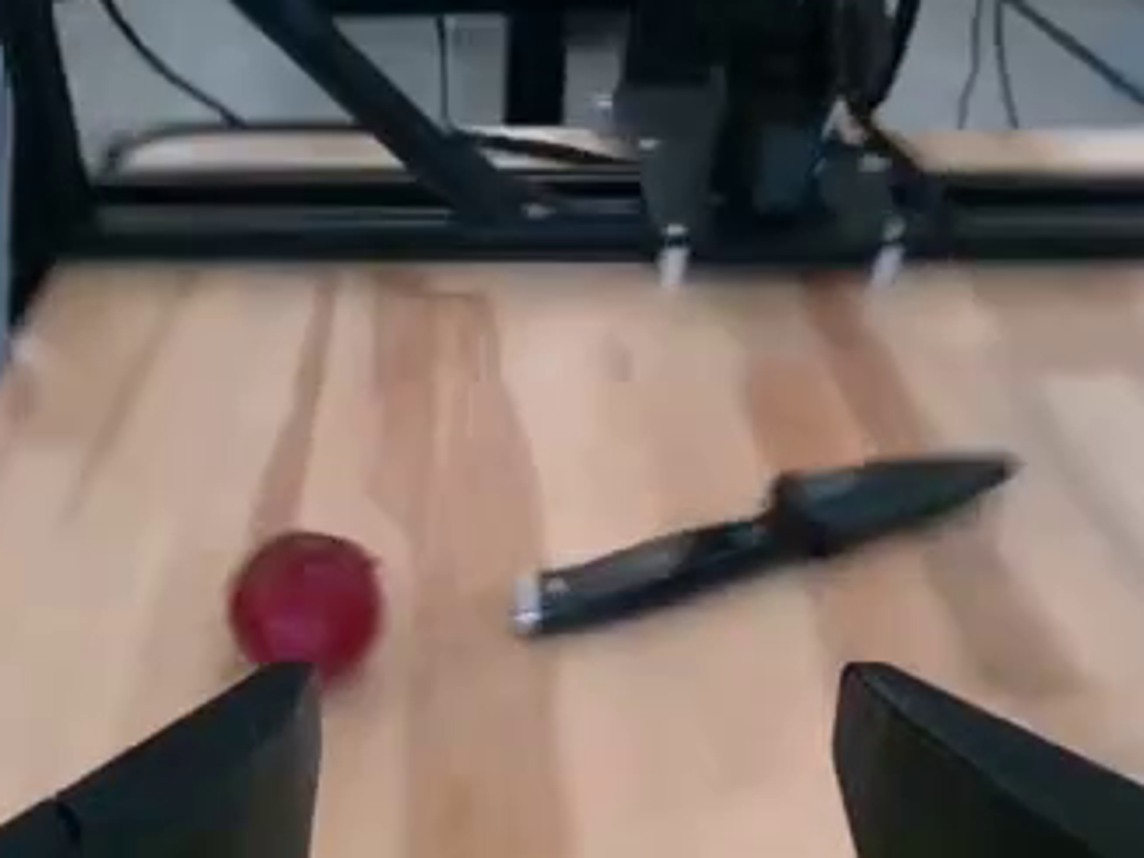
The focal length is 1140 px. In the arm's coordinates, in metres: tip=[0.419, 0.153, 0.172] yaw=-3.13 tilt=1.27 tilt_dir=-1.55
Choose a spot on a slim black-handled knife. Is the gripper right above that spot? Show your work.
Slim black-handled knife: at (774, 537)
Where the gripper would land: below the image
Offset right in the image ~ 0.091 m
Offset up in the image ~ 0.229 m
Image right, in the arm's axes = (cos(yaw), sin(yaw)) = (cos(-3.13), sin(-3.13)) = (-1.000, -0.012)
Image up, in the arm's axes = (-sin(yaw), cos(yaw)) = (0.012, -1.000)
Move = offset right * image right + offset up * image up = 0.091 * (-1.000, -0.012) + 0.229 * (0.012, -1.000) = (-0.088, -0.230) m
Target = tip + move = (0.419, 0.153) + (-0.088, -0.230) = (0.331, -0.077) m
Distance to move = sqrt((-0.088)**2 + (-0.230)**2) = 0.246 m
Lined up (within 0.02 m)? 0.246 >= 0.02, so no
